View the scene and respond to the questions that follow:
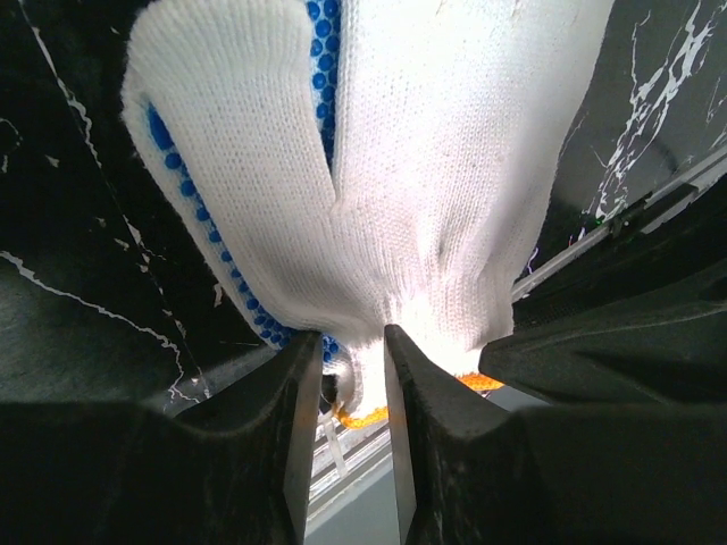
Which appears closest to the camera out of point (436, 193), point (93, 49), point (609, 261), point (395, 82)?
point (93, 49)

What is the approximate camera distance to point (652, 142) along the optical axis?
0.840 ft

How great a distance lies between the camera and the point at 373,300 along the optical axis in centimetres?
14.1

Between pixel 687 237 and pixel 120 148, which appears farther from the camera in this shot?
pixel 687 237

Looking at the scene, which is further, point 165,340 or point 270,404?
point 165,340

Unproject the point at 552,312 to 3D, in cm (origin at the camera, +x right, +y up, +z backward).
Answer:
(7.6, -1.4, -17.1)

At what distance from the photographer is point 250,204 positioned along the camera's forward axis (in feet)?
0.342

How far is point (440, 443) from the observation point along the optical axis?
52mm

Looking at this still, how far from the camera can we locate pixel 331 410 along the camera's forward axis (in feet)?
0.640

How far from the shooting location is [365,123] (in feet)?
0.350

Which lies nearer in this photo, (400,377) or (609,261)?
(400,377)

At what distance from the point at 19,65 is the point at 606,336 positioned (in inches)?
6.16

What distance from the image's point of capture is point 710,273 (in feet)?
0.392

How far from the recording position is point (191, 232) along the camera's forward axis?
0.345 feet

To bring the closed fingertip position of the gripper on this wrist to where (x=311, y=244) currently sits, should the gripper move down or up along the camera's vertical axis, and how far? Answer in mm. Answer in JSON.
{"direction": "up", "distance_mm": 27}

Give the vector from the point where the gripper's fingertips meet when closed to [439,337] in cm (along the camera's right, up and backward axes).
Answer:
(3.2, -0.4, -1.6)

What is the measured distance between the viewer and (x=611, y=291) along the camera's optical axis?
15.6 cm

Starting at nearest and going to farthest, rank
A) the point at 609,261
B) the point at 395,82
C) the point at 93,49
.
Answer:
the point at 93,49
the point at 395,82
the point at 609,261

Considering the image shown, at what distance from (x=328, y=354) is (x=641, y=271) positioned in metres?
0.109

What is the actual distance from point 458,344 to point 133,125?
0.130m

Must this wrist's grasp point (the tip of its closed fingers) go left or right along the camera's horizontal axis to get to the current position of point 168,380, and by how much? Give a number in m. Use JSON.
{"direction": "left", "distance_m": 0.054}

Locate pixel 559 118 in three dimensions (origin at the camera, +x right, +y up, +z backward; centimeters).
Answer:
(7.0, 5.4, -15.1)

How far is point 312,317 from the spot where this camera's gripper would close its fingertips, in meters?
0.021

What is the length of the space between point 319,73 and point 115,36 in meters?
0.040

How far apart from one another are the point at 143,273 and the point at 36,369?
33 millimetres

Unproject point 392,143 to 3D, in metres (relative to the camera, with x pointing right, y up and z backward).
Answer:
(0.010, 0.034, -0.115)

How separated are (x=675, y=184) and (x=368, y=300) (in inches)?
12.03
